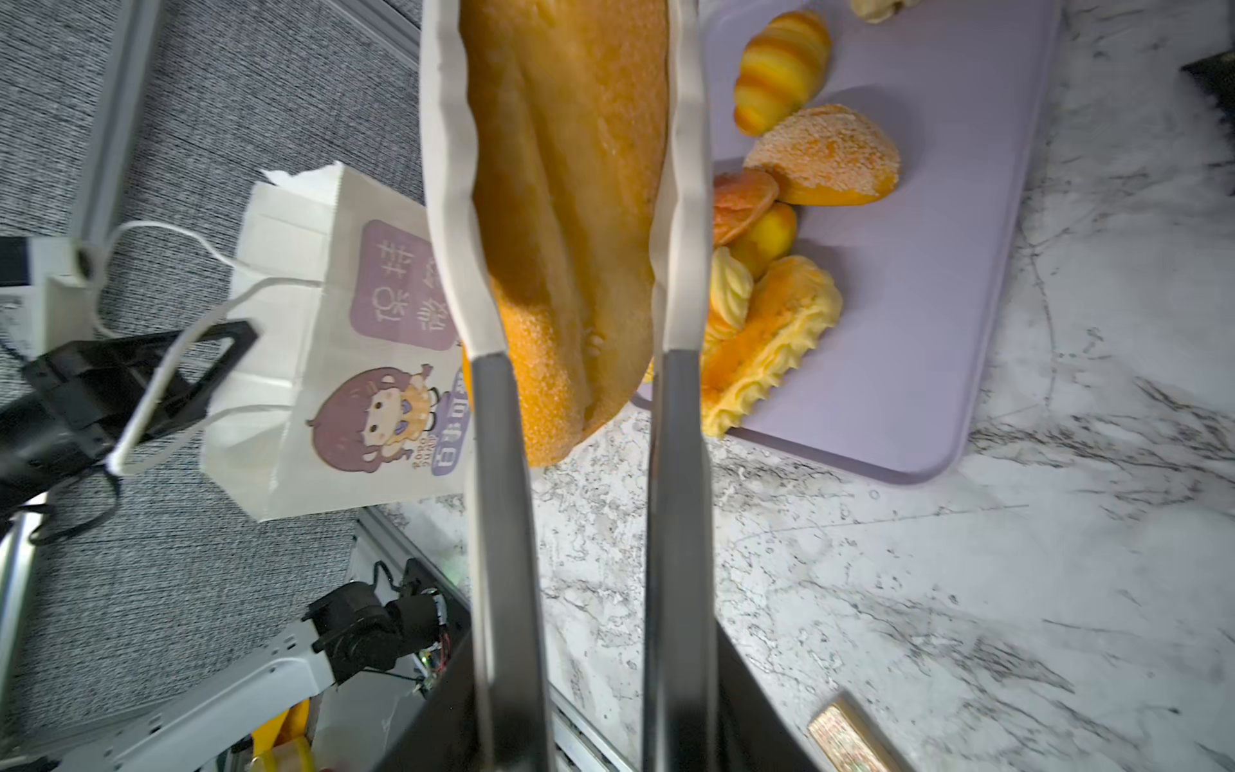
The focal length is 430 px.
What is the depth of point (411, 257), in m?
0.312
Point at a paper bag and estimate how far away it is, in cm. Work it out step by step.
Position in the image: (354, 363)
Endpoints: (300, 174), (345, 508)
Size in pixels = √((345 - 300)² + (508 - 174)²) = 337 px
Actual size ≈ 22.4 cm
Depth = focal length · actual size / size in pixels = 430 · 22.4 / 337 = 28.6 cm
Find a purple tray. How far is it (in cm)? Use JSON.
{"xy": [945, 71], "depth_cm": 30.2}
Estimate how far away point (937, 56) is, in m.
0.307
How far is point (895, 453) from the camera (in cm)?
28.8
